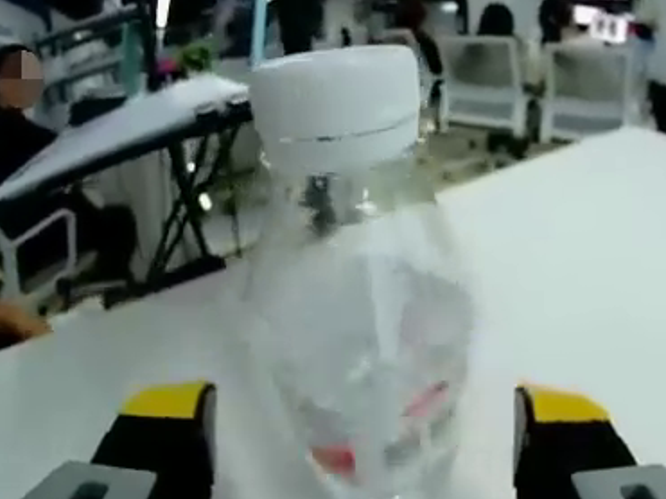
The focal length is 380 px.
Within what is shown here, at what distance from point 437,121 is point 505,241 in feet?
6.39

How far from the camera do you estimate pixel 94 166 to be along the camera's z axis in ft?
0.80

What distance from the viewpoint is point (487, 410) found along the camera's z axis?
182 mm

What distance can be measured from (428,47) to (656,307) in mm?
2286

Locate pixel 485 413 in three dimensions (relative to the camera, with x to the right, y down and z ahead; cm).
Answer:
(8.0, 9.0, 18.0)

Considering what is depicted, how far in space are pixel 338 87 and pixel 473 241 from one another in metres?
0.29

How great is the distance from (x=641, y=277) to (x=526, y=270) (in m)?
0.10

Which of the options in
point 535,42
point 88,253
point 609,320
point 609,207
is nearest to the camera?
point 609,320

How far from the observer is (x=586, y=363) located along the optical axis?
189 millimetres

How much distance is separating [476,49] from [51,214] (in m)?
2.09

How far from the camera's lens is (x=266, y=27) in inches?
9.77

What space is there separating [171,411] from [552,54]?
1938mm

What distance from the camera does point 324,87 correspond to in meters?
0.06

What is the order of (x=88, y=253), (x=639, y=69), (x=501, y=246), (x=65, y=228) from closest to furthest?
1. (x=501, y=246)
2. (x=65, y=228)
3. (x=88, y=253)
4. (x=639, y=69)

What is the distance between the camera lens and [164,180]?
1.37 meters

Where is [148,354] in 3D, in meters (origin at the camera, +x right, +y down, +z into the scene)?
(-0.138, 0.080, 0.254)

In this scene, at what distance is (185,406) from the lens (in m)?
0.09

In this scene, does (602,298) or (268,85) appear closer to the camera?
(268,85)

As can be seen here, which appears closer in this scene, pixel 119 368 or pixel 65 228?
pixel 119 368

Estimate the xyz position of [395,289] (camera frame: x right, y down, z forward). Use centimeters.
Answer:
(1.2, 0.8, 7.3)

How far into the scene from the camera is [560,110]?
1.55 meters

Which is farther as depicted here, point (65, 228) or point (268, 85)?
point (65, 228)

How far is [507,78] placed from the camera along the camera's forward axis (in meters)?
1.63
